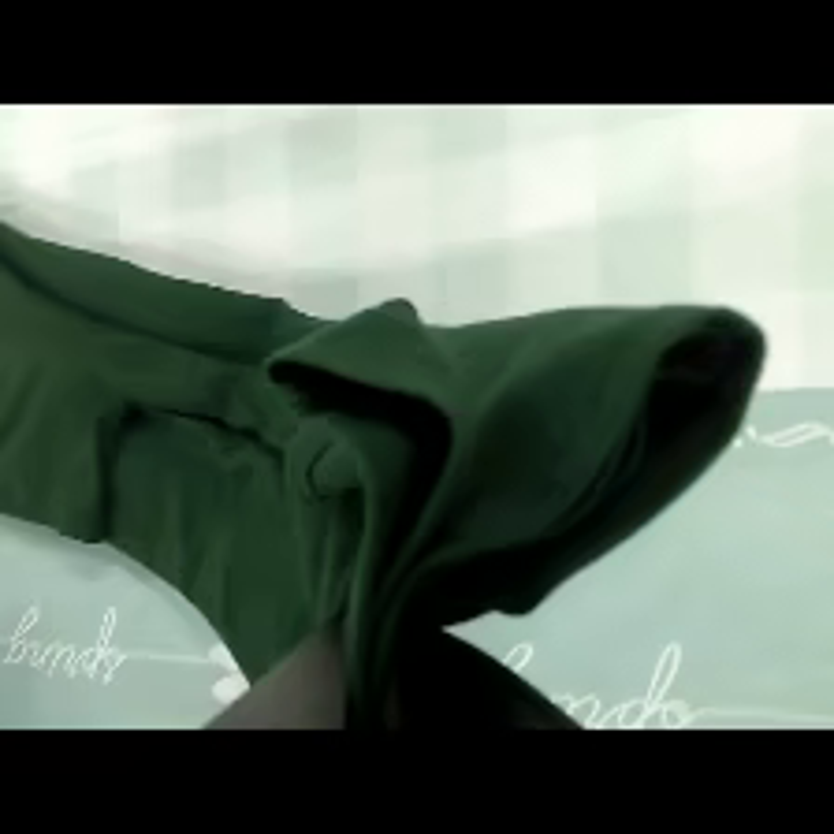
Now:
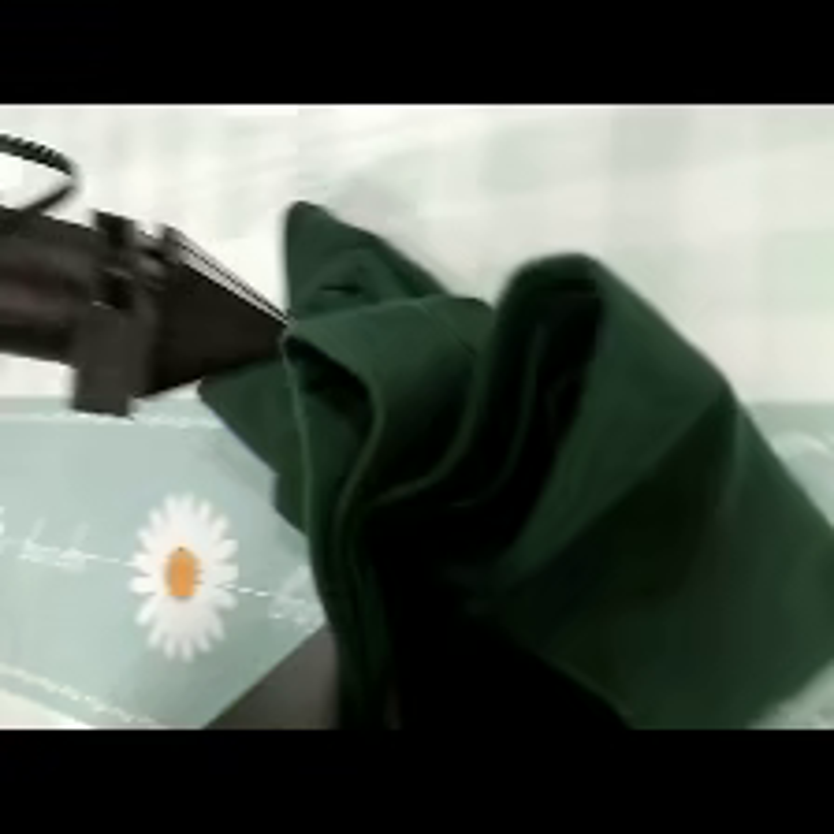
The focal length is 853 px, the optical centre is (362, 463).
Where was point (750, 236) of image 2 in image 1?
[419, 253]
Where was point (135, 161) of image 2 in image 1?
out of view
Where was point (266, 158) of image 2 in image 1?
out of view
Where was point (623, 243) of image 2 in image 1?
[311, 264]
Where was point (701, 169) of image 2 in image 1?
[371, 189]
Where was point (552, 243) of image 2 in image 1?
[247, 267]
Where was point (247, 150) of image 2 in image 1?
out of view
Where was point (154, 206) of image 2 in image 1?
out of view
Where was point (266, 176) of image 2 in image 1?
out of view
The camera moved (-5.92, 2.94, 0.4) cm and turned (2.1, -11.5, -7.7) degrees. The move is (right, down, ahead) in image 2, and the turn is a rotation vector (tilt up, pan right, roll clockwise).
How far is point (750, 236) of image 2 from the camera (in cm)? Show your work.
In image 1: (419, 253)
Lens distortion: small
Without the rotation = (419, 253) rotated by (-2.1, 11.5, 7.7) degrees = (621, 300)
Parallax in x = 621 - 750 = -129 px
Pixels from centre = 621 - 362 = 259 px
Depth = (focal length · move right - pixels from centre · move ahead) / parallax = (853 · (-5.92) - 259 · 0.4) / (-129) = (-5049.76 - 103.6) / (-129) = -5153.36 / (-129) = 39.9 cm
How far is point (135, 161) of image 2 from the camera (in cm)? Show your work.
In image 1: out of view, so can't triangulate
Depth ≈ 72.3 cm
